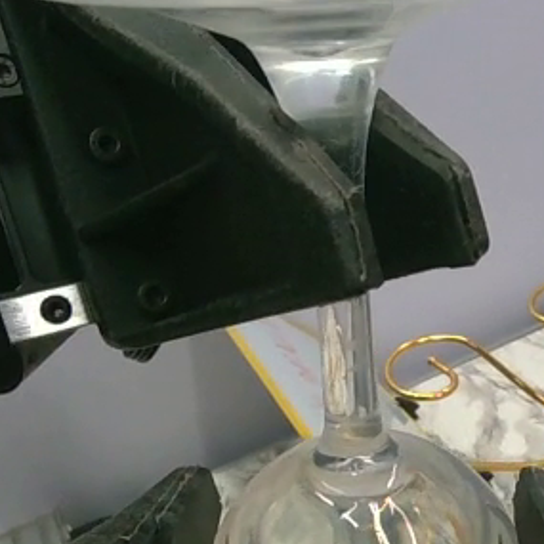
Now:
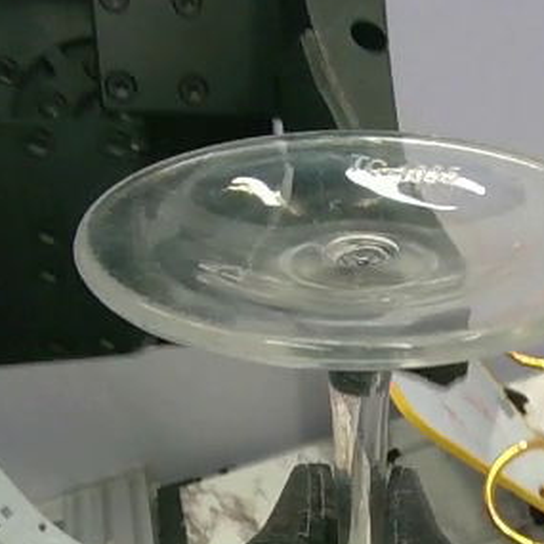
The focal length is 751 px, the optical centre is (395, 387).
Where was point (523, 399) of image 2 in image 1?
[414, 406]
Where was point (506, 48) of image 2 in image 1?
hidden
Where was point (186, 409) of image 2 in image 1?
[90, 450]
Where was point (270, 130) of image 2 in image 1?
hidden
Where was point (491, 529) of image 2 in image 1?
hidden
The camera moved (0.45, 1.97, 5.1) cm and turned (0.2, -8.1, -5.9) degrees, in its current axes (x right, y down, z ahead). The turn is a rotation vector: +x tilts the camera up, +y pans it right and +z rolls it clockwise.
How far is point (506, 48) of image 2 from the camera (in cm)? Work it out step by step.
Same point in image 1: hidden, so can't triangulate
Depth by eye ≈ 72.1 cm
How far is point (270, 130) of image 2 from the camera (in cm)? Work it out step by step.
Same point in image 1: hidden, so can't triangulate
Depth by eye ≈ 16.9 cm
